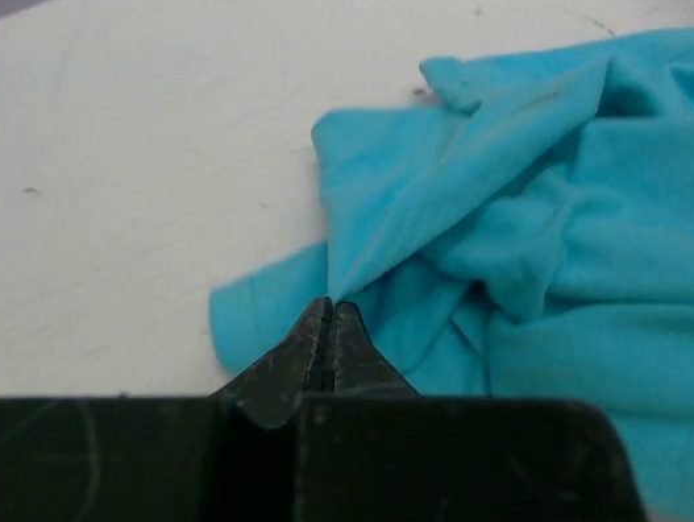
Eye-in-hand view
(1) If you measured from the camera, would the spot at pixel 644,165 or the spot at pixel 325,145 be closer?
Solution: The spot at pixel 644,165 is nearer the lens.
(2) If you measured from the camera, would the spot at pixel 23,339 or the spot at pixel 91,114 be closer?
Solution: The spot at pixel 23,339 is nearer the lens.
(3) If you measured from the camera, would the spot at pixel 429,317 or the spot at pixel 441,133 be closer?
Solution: The spot at pixel 429,317 is nearer the lens.
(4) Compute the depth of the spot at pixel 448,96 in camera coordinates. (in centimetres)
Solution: Depth: 23.4 cm.
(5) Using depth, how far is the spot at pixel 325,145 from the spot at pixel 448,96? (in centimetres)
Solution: Straight line: 6.0 cm.
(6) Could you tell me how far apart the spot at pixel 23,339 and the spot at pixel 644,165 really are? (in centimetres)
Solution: Approximately 26.0 cm.
